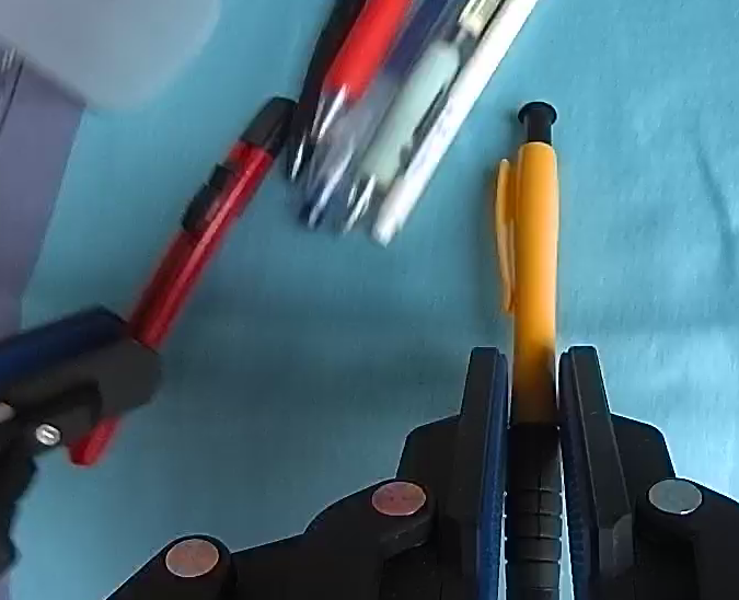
Let me know the depth of pixel (91, 446). Reply in plain English.
Answer: 7.4 in from the camera.
From where the camera is, is pixel (574, 312) the more distant one compared to pixel (60, 552)? Reply YES or NO.
Answer: NO
Depth comparison between pixel (135, 355) and pixel (703, 383): which is farther? Reply in plain English.
Answer: I think pixel (135, 355).
Quick one: depth of pixel (582, 240)? Reply in plain English.
Answer: Pixel (582, 240) sits about 5.9 in away.
